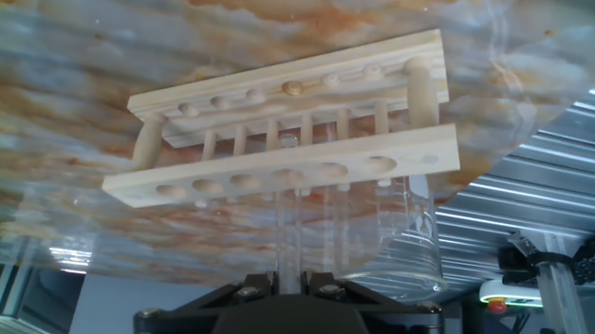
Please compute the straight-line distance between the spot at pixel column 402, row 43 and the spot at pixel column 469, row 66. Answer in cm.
About 5.9cm
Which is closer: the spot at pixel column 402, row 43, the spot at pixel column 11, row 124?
The spot at pixel column 402, row 43
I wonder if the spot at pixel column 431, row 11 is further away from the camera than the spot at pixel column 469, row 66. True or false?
False
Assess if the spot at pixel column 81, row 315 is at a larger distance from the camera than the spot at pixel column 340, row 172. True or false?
True
